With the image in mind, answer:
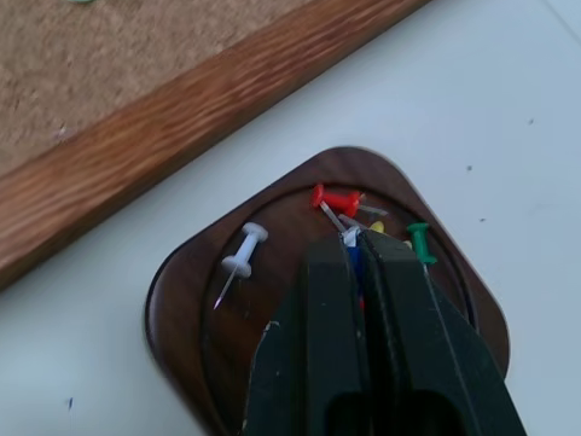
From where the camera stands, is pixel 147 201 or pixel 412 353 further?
pixel 147 201

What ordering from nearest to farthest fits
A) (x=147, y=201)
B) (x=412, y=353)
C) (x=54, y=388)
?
(x=412, y=353)
(x=54, y=388)
(x=147, y=201)

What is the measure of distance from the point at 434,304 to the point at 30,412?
9.3cm

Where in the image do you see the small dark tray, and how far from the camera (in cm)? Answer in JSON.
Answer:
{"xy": [184, 312], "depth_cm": 11.6}

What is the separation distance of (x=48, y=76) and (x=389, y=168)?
3.86 inches

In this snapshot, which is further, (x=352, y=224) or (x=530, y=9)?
(x=530, y=9)

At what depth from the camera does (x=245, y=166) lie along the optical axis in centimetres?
14.4

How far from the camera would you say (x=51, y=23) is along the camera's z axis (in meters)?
0.124

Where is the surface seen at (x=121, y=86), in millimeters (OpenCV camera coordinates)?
(-45, -35, 126)

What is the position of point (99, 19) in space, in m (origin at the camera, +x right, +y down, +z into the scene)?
(-0.052, -0.054, 0.129)

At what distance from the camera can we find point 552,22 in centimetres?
21.4

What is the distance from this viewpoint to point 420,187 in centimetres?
16.5

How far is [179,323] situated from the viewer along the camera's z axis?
115mm

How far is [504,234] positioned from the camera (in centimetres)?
17.2

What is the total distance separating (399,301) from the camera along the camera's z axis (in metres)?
0.070

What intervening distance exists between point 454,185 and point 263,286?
3.36 inches

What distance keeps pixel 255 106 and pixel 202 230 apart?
0.136ft

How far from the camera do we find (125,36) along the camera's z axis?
0.425 ft
